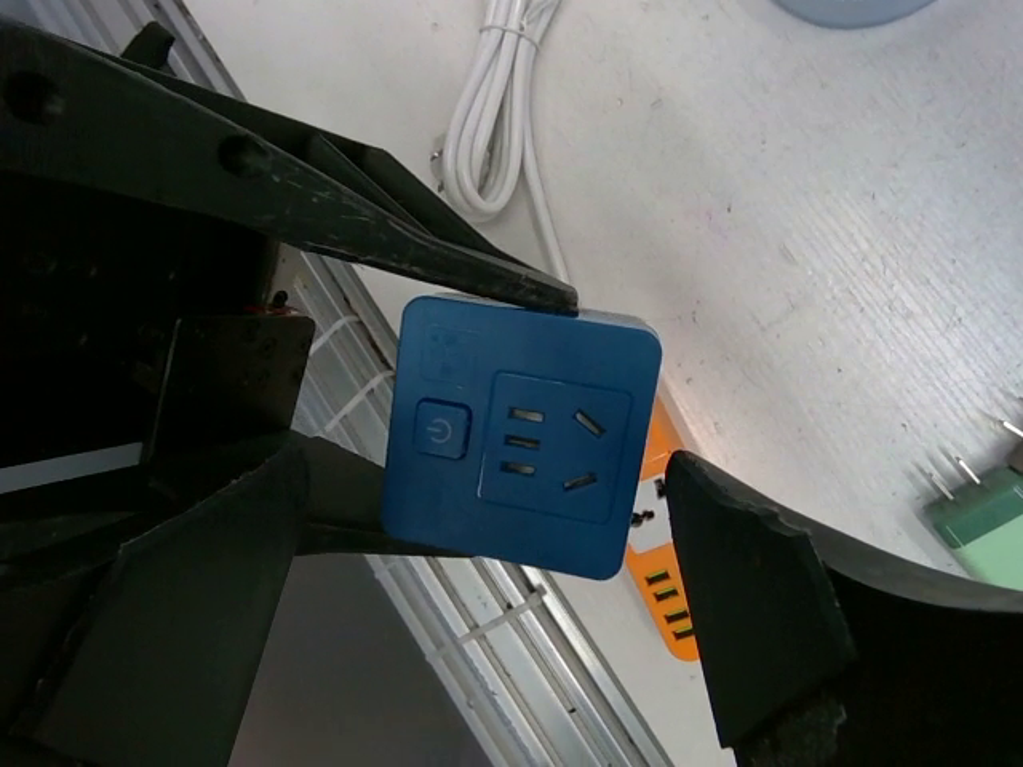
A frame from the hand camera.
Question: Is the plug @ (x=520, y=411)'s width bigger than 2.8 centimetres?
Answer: Yes

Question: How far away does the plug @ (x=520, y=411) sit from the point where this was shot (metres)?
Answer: 0.144 metres

